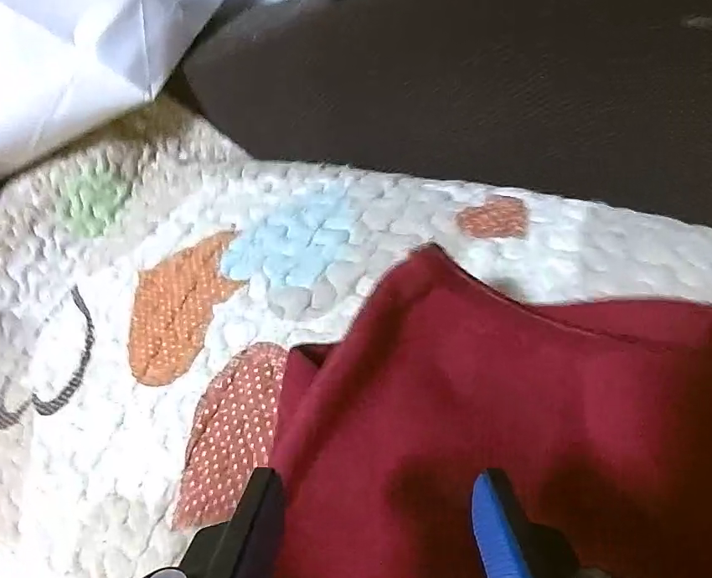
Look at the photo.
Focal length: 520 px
How far into the scene is the point at x=85, y=484, counting from the camera? In meters, please.
=> 0.250 metres
Next: depth of the dark brown cushion @ x=660, y=34 minus depth of the garment @ x=660, y=512. In meters, please.
=> 0.058 metres
How much distance separates the camera from the white paper bag @ x=15, y=9? In meters, please.
=> 0.315 metres
Give the 3D distance separating the garment @ x=660, y=512 and the dark brown cushion @ x=660, y=34. In meters, please.
=> 0.204 metres
For the log: distance between the point at x=405, y=446 and the white paper bag @ x=15, y=9? In meters, please.
=> 0.444 metres
What's the depth of the point at x=479, y=177 in this frame? In meters, please.
=> 0.308 metres
